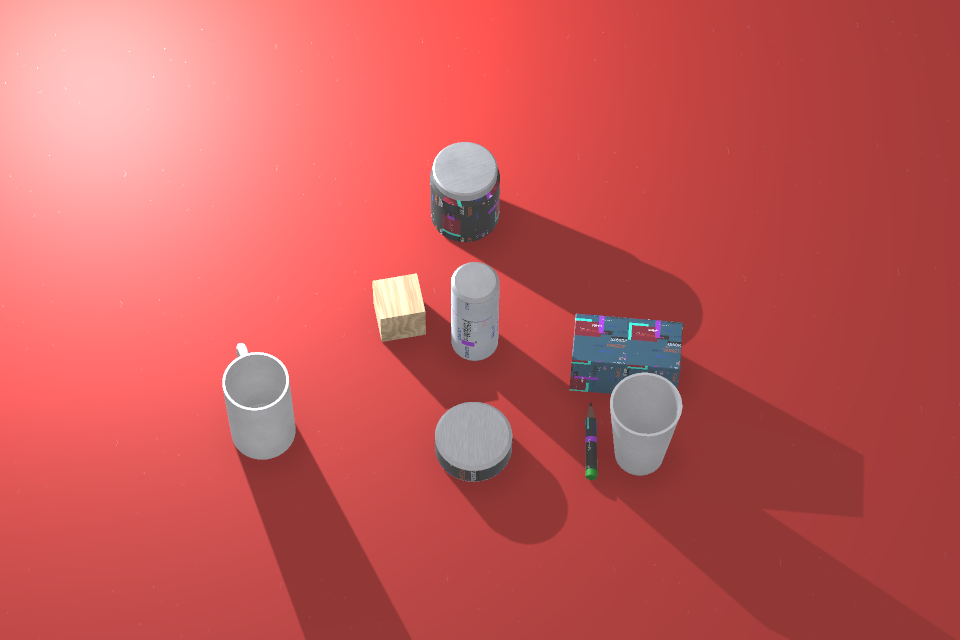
From the viewpoint of this photo, the point at 287,250 is 2.73 meters away.
From the viewpoint of this photo, the marker seen at 591,444 is 2.59 meters away.
From the viewpoint of this photo, the point at 236,429 is 2.55 meters away.
